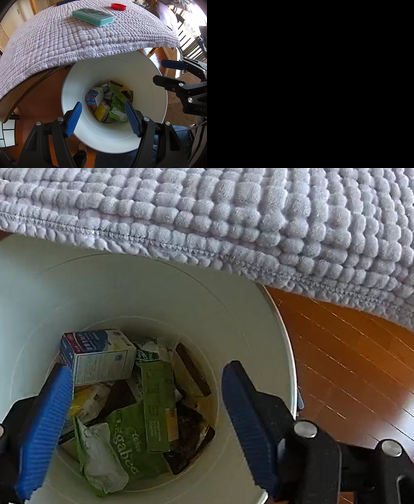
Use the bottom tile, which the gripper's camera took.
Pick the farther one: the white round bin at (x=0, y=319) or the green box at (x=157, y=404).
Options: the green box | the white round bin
the green box
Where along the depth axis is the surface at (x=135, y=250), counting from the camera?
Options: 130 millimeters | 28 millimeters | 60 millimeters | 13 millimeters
130 millimeters
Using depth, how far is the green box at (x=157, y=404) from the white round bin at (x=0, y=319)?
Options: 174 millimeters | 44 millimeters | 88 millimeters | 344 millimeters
174 millimeters
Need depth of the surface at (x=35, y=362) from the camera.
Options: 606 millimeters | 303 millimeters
303 millimeters
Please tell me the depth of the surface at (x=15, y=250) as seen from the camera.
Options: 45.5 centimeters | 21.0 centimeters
21.0 centimeters
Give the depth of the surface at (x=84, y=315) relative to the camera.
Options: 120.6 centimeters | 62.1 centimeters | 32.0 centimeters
32.0 centimeters
